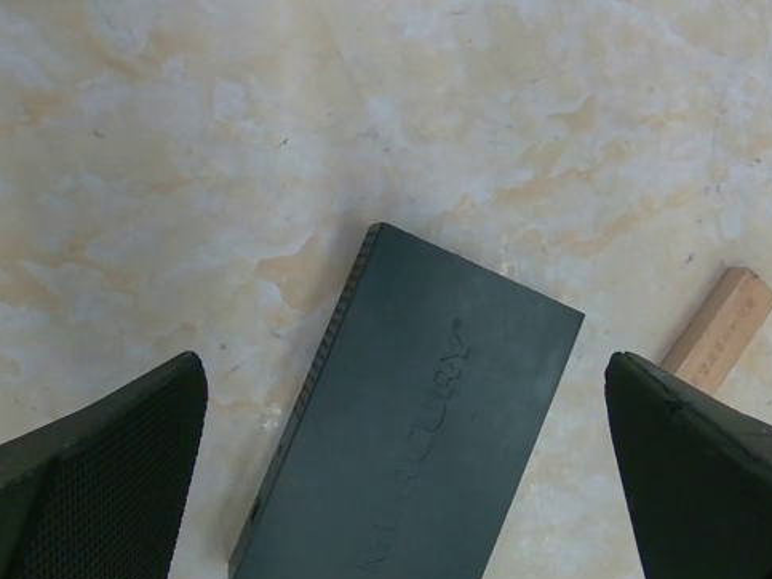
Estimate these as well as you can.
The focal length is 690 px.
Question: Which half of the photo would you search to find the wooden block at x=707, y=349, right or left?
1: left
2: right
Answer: 2: right

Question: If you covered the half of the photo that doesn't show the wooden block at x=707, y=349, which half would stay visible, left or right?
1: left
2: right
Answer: 2: right

